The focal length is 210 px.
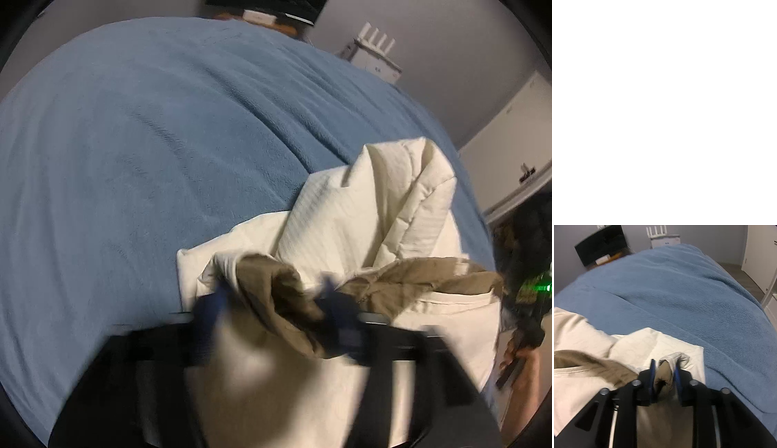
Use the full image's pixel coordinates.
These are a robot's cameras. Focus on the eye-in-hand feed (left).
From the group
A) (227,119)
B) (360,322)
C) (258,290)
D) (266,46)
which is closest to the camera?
(360,322)

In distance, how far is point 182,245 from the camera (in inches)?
6.77

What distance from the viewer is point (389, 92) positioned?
0.520 meters

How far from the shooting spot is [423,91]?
1.134 metres

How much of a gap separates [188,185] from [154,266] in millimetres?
86

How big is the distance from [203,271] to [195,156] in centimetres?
12.9

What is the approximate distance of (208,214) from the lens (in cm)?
19.1

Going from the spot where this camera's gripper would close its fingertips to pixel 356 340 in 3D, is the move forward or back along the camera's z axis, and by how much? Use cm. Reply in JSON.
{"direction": "back", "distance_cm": 6.1}

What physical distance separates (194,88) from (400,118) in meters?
0.482

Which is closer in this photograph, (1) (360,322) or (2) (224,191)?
(1) (360,322)

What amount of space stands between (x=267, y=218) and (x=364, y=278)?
100 millimetres

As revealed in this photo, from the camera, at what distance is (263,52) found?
1.146ft

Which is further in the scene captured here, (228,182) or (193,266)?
(228,182)

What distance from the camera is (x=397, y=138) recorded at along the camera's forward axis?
14.38 inches

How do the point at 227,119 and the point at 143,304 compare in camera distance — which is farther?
the point at 227,119

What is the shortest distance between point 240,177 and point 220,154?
0.124ft

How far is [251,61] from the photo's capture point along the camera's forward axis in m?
0.317

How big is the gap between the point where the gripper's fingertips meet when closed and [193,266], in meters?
0.070

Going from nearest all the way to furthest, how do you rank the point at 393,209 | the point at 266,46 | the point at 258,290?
the point at 258,290, the point at 393,209, the point at 266,46

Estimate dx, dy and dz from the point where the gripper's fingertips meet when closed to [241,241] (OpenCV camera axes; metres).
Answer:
(-0.030, -0.021, 0.048)

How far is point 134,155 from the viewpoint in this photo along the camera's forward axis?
183mm

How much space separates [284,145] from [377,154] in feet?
0.390

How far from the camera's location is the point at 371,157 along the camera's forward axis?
0.659ft

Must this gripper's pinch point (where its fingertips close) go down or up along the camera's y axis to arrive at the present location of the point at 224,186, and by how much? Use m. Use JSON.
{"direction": "up", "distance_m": 0.075}

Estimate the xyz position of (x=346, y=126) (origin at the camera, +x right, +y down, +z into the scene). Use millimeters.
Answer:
(121, -172, 320)

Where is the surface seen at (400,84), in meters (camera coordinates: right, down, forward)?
(0.958, -1.098, 1.150)

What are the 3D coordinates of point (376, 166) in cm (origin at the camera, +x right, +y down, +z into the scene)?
(10.4, -6.2, 19.8)
